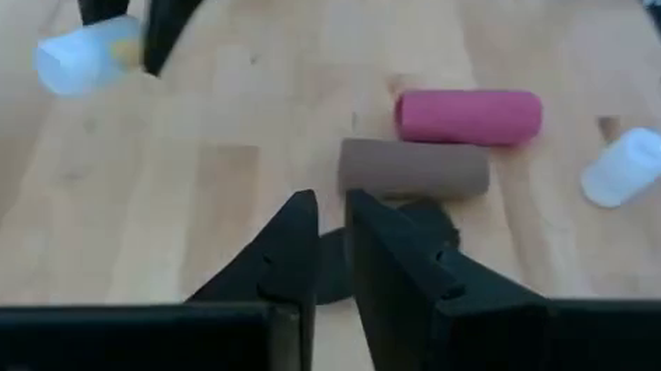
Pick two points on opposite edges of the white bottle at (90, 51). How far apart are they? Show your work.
True size: about 3.4 cm
Endpoints: (83, 27), (101, 86)
Apparent size = sqrt((101 - 83)^2 + (86 - 27)^2) = 62 px
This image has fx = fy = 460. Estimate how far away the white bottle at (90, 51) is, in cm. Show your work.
Distance = focal length * true size / apparent size = 460 * 3.4 / 62 = 25.2 cm
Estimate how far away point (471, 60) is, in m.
0.415
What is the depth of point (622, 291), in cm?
29.7
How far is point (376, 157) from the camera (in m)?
0.326
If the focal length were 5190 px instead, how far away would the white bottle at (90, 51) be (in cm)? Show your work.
Distance = focal length * true size / apparent size = 5190 * 3.4 / 62 = 284.6 cm
